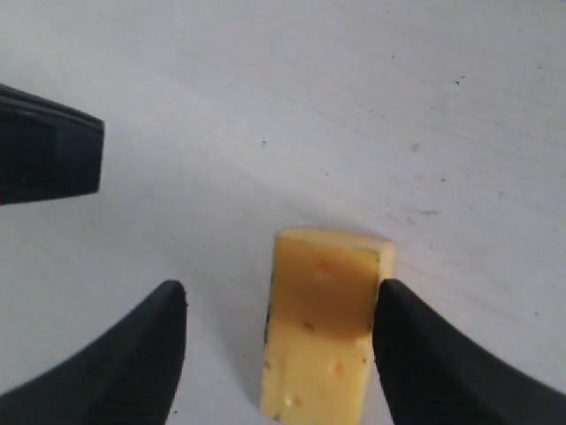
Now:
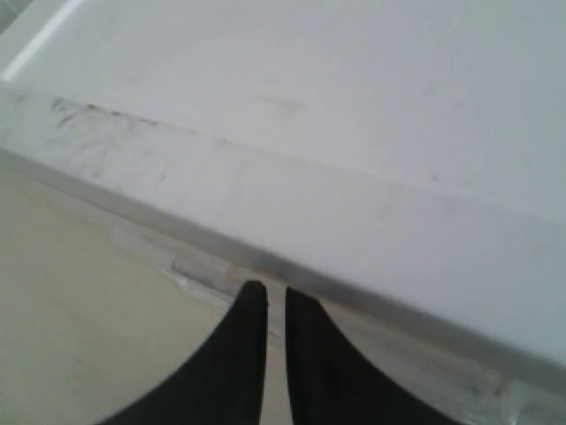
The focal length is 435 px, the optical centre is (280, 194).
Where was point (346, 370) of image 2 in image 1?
on the gripper
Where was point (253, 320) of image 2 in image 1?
on the gripper
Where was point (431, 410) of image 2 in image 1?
on the gripper
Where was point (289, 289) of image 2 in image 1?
on the gripper
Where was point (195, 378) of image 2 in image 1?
on the gripper
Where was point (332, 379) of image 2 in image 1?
on the gripper
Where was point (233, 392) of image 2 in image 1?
on the gripper
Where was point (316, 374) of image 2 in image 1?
on the gripper
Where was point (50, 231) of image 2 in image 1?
out of view
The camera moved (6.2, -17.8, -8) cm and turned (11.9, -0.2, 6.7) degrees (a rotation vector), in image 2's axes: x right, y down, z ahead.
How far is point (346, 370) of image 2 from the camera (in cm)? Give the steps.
Same point in image 1: it moves with the camera, so can't triangulate
Depth by eye ≈ 7.6 cm
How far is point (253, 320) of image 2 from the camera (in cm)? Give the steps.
Same point in image 1: it moves with the camera, so can't triangulate
Depth by eye ≈ 9.3 cm
